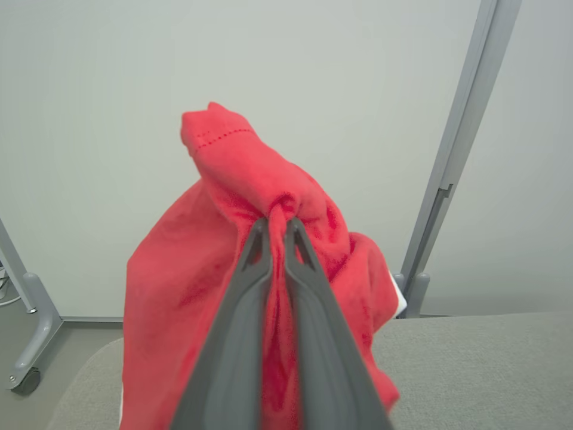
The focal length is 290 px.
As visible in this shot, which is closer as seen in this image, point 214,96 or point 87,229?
point 214,96

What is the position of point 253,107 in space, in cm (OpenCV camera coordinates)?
(-6.1, -20.0, 53.9)

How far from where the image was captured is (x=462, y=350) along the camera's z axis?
1.471ft

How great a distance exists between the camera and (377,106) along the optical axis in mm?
544

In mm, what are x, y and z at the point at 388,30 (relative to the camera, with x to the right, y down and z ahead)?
(170, -309, 476)

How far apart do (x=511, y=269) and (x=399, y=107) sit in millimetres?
571

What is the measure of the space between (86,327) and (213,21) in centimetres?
91.7

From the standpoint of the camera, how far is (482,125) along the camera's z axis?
56.9cm

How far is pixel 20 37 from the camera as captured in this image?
0.46m

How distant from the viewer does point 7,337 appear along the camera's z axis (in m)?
0.86

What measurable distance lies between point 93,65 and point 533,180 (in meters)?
0.91

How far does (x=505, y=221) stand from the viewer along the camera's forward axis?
69.2cm

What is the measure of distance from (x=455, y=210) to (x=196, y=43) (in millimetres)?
639

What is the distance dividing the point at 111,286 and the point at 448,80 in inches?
35.90

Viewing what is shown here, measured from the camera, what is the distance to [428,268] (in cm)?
77.3

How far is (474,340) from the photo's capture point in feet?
1.53

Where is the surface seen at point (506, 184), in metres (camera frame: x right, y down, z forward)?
(0.487, -0.068, 0.639)

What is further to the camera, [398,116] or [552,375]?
[398,116]

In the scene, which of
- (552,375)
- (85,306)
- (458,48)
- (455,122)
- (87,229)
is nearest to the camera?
(552,375)

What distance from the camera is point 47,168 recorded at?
58.6cm

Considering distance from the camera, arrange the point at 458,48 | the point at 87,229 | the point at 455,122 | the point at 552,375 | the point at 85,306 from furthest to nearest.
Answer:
the point at 85,306 → the point at 87,229 → the point at 455,122 → the point at 458,48 → the point at 552,375

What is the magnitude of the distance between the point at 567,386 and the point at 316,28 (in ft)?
2.13

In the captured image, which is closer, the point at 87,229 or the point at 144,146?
the point at 144,146
